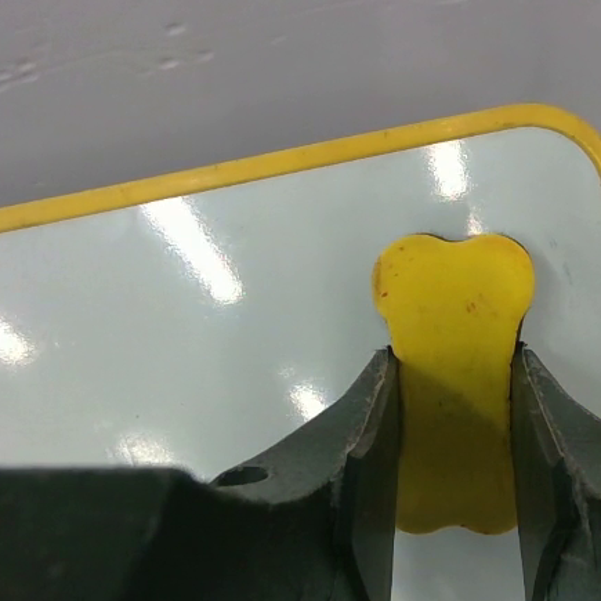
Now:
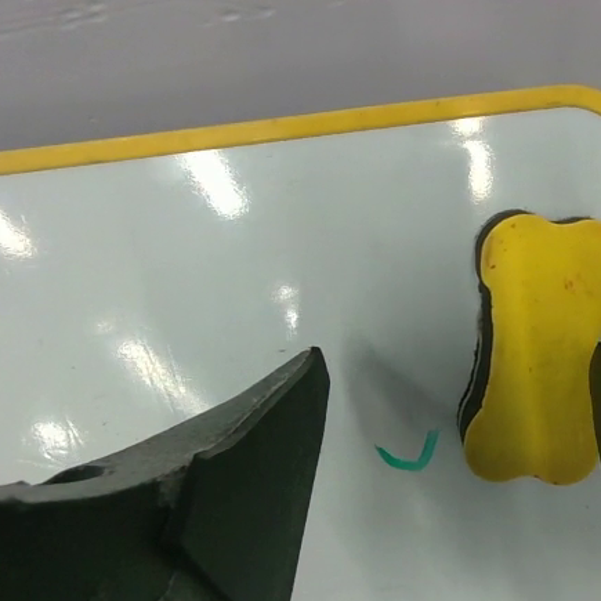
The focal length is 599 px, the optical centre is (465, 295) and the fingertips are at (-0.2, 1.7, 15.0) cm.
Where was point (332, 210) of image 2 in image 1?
[284, 254]
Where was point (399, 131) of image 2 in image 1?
[347, 167]
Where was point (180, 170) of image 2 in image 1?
[122, 225]
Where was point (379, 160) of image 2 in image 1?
[329, 198]
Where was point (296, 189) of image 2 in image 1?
[243, 235]
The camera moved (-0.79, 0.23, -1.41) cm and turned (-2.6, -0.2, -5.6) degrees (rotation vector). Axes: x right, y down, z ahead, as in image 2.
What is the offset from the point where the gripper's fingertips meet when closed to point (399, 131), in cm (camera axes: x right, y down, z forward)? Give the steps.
Match in image 1: (347, 167)
Lens distortion: small
Corrected for the turn = (347, 167) rotated by (2.6, 0.2, 5.6) degrees = (362, 127)
Shift in x = 362 - 399 = -37 px
Pixels from centre = 362 - 465 = -103 px
Depth = (focal length · move right - pixels from centre · move ahead) / shift = (599 · (-0.79) - (-103) · (-1.41)) / (-37) = (-473.21 - 145.23) / (-37) = -618.44 / (-37) = 16.7 cm
Right of the camera = (x - centre x) · depth / focal length = (399 - 465) · 16.7 / 599 = -1.8 cm
Down from the camera = (y - centre y) · depth / focal length = (131 - 295) · 16.7 / 599 = -4.6 cm
Offset = (right, down, depth) - fingertips = (-1.8, -4.6, 16.7) - (-0.2, 1.7, 15.0) = (-1.6, -6.3, 1.7) cm
If I closed now, would that point be between the fingertips? no
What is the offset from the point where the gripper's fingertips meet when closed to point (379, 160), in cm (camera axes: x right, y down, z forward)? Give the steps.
Match in image 1: (329, 198)
Lens distortion: small
Corrected for the turn = (329, 198) rotated by (2.6, 0.2, 5.6) degrees = (342, 157)
Shift in x = 342 - 379 = -37 px
Pixels from centre = 342 - 465 = -123 px
Depth = (focal length · move right - pixels from centre · move ahead) / shift = (599 · (-0.79) - (-123) · (-1.41)) / (-37) = (-473.21 - 173.43) / (-37) = -646.64 / (-37) = 17.5 cm
Right of the camera = (x - centre x) · depth / focal length = (379 - 465) · 17.5 / 599 = -2.5 cm
Down from the camera = (y - centre y) · depth / focal length = (160 - 295) · 17.5 / 599 = -3.9 cm
Offset = (right, down, depth) - fingertips = (-2.5, -3.9, 17.5) - (-0.2, 1.7, 15.0) = (-2.3, -5.6, 2.5) cm
If I closed now, would that point be between the fingertips? no
